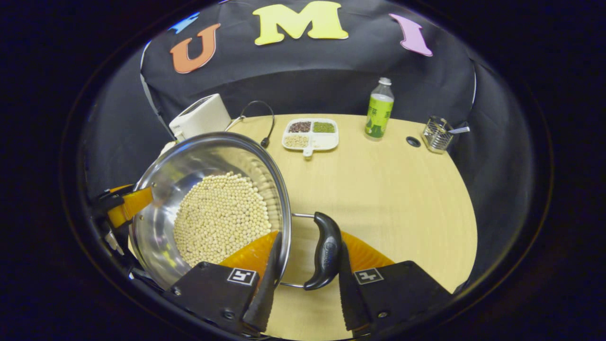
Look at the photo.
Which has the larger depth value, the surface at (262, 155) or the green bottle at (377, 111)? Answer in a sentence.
Of the surface at (262, 155) and the green bottle at (377, 111), the one with the larger depth is the green bottle at (377, 111).
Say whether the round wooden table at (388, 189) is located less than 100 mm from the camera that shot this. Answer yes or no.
no
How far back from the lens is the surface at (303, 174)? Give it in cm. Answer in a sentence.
The surface at (303, 174) appears at a camera distance of 36.3 cm.
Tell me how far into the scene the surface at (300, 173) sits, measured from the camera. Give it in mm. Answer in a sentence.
The surface at (300, 173) has a depth from the camera of 368 mm.
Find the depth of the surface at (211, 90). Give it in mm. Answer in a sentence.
The estimated depth of the surface at (211, 90) from the camera is 501 mm.
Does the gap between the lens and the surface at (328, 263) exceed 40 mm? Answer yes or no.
yes
